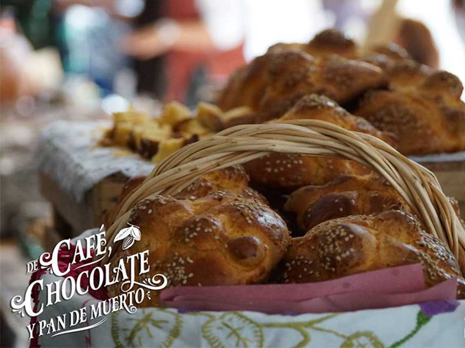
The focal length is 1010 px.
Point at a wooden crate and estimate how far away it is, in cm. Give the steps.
Pixel: (83, 210)
Endpoints: (53, 211), (120, 192)
Size in pixels = √((120 - 53)² + (211 - 192)²) = 70 px
Physical size ≈ 10.2 cm
Depth = focal length · physical size / size in pixels = 1010 · 10.2 / 70 = 147.2 cm
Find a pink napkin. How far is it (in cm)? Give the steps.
Pixel: (316, 294)
Endpoints: (162, 301), (455, 287)
Size in pixels = √((455 - 162)² + (301 - 287)²) = 293 px
Physical size ≈ 25.8 cm
Depth = focal length · physical size / size in pixels = 1010 · 25.8 / 293 = 88.9 cm
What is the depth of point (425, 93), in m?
1.531
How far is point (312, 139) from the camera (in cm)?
99.6
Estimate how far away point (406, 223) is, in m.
0.951
